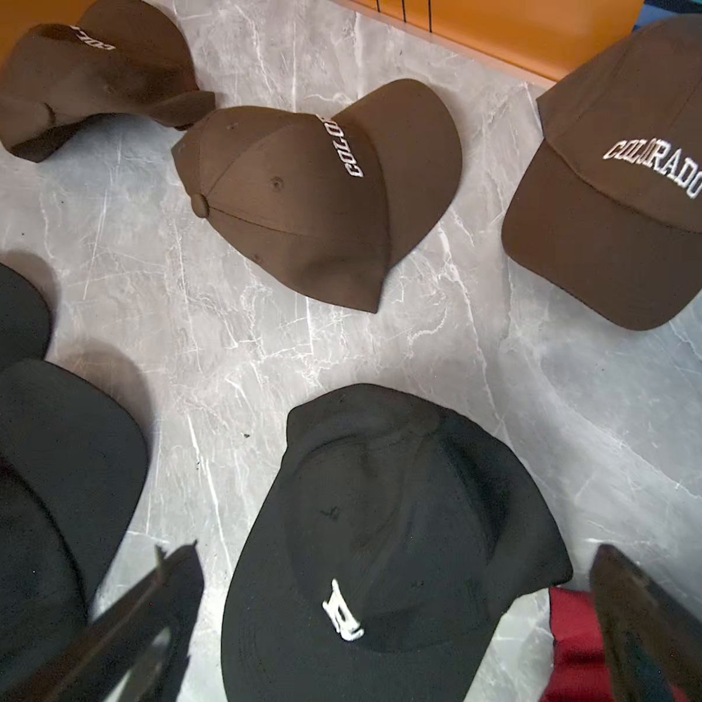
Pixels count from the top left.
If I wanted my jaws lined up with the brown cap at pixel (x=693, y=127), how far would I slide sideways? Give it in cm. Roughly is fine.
My estimate is 19 cm right.
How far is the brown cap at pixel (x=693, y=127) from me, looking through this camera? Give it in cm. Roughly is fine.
26 cm or so.
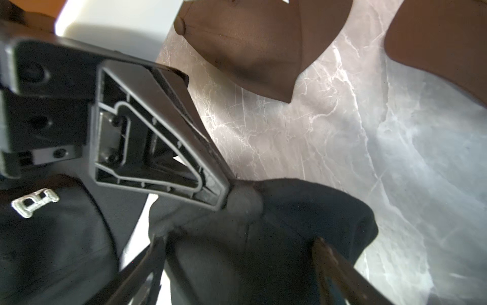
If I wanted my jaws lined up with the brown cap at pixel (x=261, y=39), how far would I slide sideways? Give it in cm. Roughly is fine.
My estimate is 2 cm right.
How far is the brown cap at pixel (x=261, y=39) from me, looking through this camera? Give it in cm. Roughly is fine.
18 cm or so.
